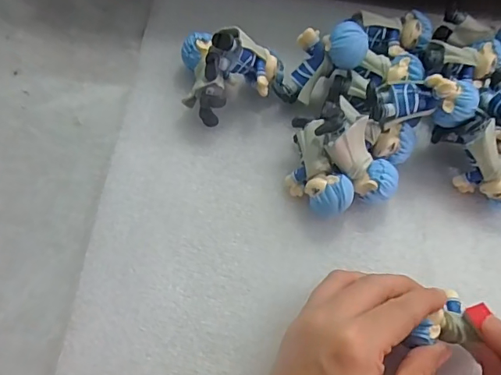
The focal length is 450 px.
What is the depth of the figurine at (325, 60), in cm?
29.3
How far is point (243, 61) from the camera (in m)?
0.269
